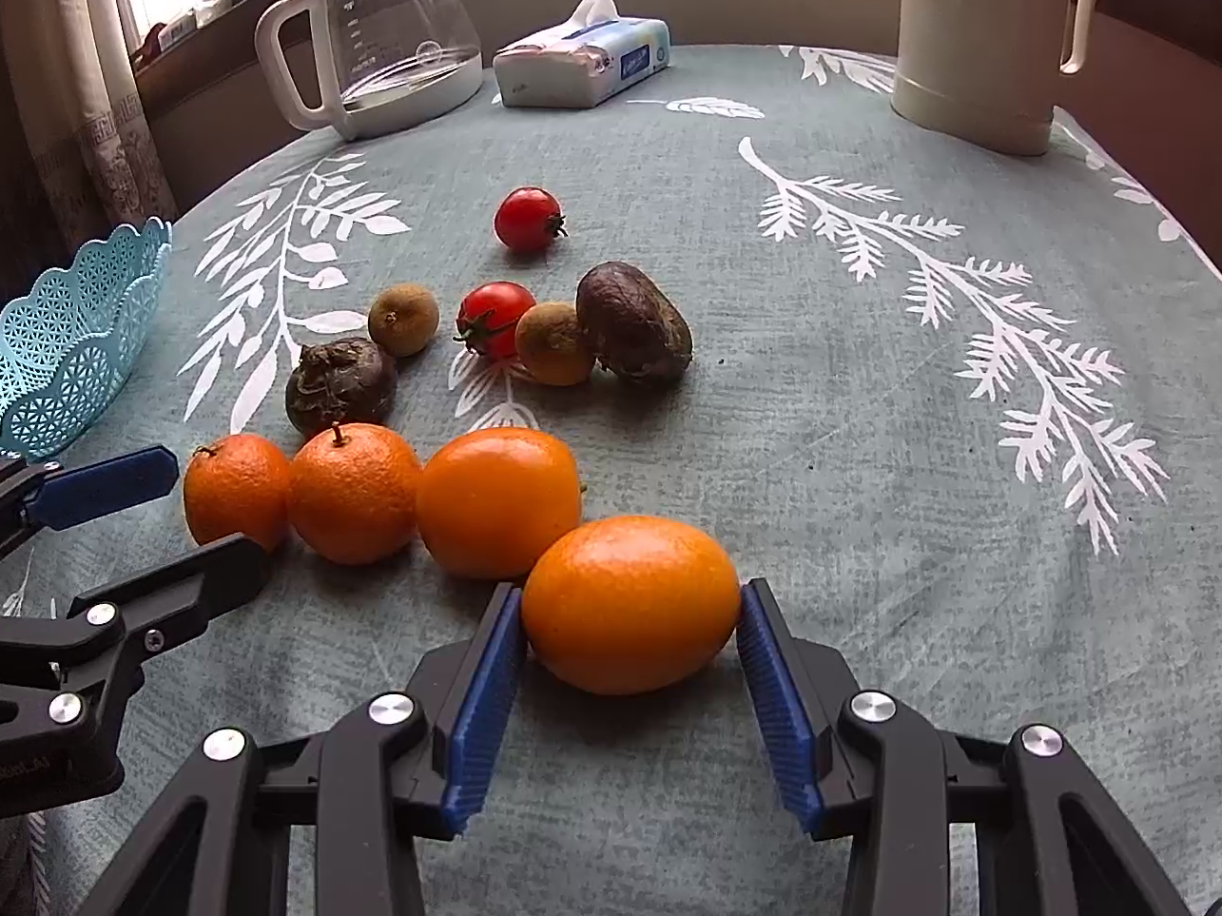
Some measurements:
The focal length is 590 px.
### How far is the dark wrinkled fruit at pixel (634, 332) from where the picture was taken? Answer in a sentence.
I'd say 16.1 cm.

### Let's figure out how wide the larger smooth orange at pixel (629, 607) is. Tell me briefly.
4.3 cm or so.

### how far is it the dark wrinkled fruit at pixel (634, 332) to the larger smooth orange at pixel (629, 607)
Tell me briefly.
Roughly 8.4 cm in a straight line.

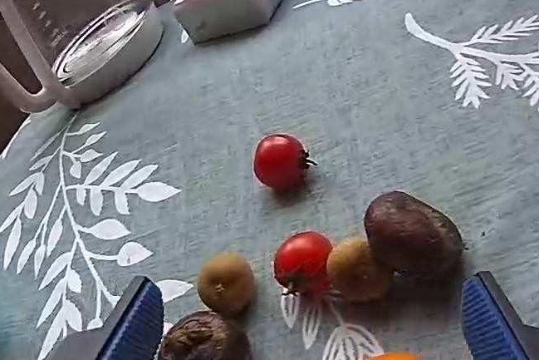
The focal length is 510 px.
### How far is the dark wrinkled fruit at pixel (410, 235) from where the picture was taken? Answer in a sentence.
I'd say 18.2 cm.

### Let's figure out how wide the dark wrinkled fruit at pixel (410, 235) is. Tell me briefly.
2.8 cm or so.

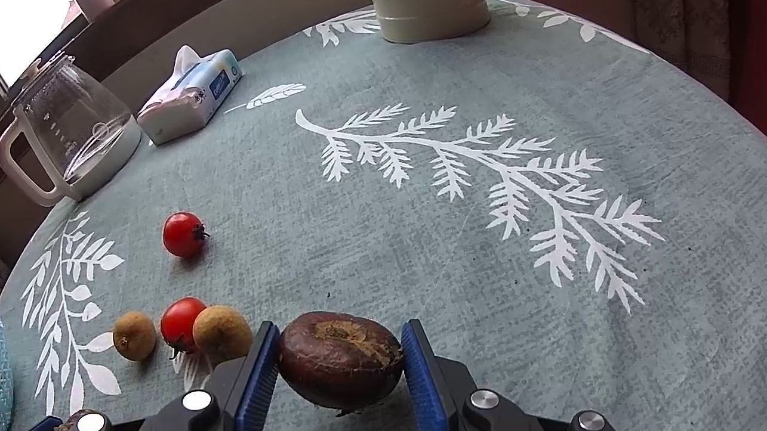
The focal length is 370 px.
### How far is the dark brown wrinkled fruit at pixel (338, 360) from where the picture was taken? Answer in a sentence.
I'd say 10.1 cm.

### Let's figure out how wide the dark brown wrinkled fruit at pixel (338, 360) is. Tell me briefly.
3.7 cm or so.

